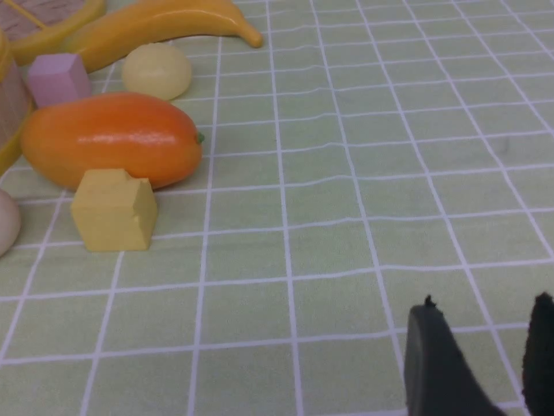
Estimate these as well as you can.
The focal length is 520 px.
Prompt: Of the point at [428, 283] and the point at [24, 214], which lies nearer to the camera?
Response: Going with the point at [428, 283].

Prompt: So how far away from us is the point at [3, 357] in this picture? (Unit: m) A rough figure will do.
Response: Roughly 0.27 meters from the viewpoint.

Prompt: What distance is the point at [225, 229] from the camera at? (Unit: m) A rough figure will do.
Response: 0.33 meters, roughly.

